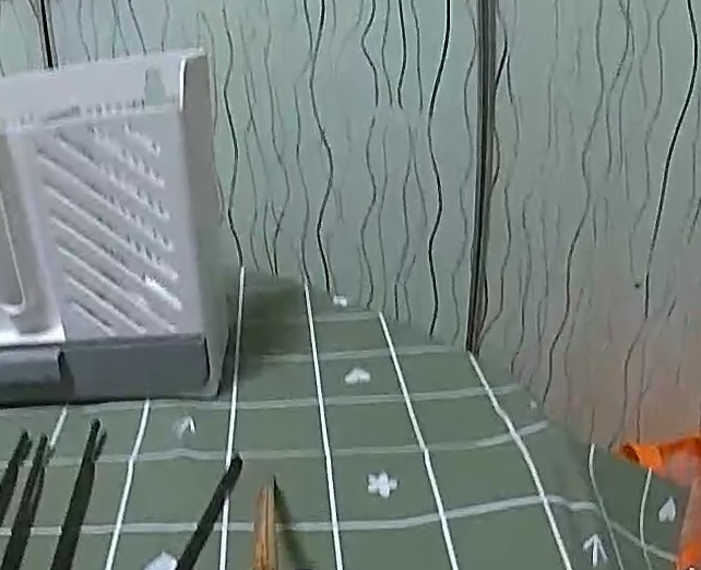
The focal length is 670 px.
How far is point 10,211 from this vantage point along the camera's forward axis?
313 millimetres

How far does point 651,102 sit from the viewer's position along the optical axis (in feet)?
1.926

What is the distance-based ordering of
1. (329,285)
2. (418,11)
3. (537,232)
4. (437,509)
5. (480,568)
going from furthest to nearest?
(329,285)
(537,232)
(418,11)
(437,509)
(480,568)

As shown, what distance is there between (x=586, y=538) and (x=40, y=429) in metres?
0.286

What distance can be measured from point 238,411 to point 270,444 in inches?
1.45

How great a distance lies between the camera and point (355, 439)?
0.336 metres

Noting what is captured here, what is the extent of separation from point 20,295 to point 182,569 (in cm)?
18.4

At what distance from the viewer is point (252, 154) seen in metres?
0.681

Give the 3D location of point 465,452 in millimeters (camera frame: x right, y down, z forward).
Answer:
(58, 81, 324)

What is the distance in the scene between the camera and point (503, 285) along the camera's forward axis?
2.242 ft

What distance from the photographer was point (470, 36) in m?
0.604

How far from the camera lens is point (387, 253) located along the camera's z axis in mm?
704

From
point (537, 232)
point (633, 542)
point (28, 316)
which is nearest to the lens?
point (633, 542)

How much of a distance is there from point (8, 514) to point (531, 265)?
541 millimetres

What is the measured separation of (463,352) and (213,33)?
0.418 metres

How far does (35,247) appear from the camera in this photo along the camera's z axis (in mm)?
324

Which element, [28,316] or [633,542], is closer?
[633,542]

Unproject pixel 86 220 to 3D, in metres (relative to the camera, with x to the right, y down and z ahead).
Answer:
(-0.129, -0.036, 0.318)

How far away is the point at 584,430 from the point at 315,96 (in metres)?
0.468

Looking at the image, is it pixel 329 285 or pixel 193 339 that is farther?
pixel 329 285

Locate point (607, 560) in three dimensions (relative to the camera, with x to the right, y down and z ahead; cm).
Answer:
(12.0, 11.7, 26.9)

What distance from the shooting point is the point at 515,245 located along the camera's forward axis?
665mm

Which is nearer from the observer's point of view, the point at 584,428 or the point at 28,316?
the point at 28,316
